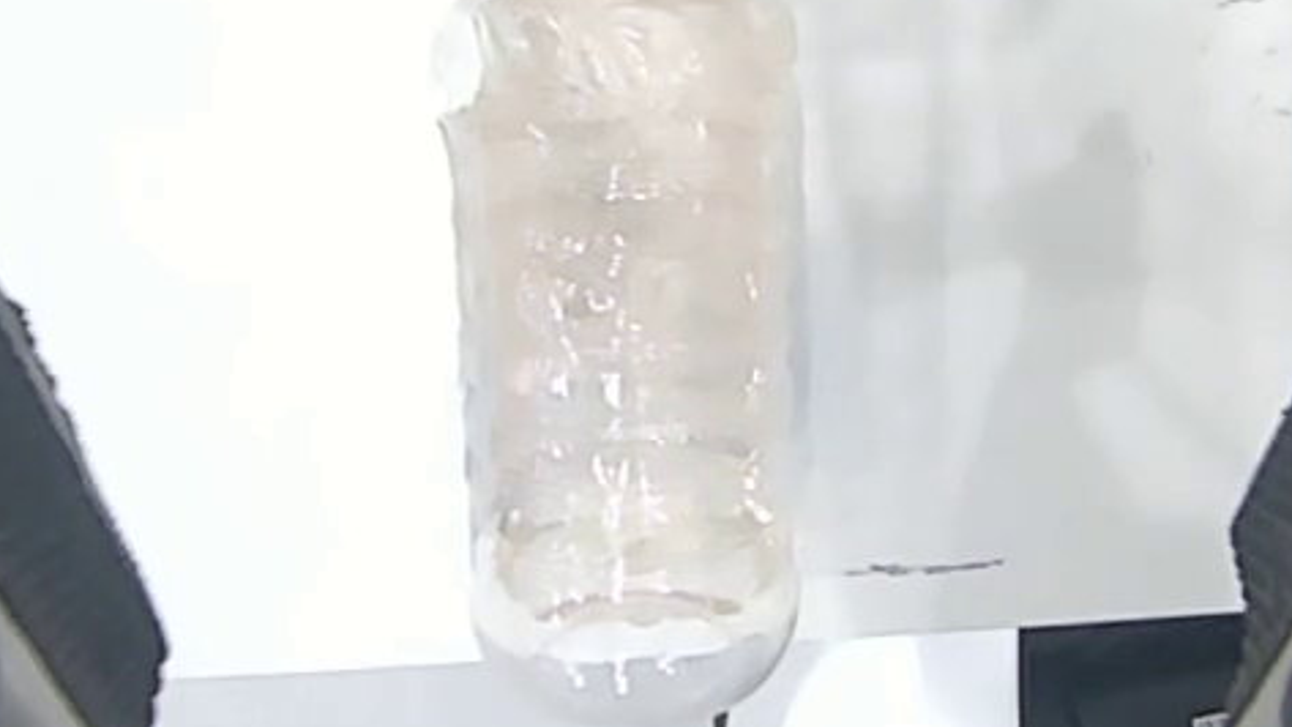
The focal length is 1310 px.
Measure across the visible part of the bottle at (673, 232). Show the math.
Real size ~ 6.9 cm
Endpoints: (457, 232), (793, 232)
Apparent size = 793 - 457 = 336 px
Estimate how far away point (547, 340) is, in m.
0.25
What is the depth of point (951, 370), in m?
0.30
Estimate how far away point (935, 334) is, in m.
0.30
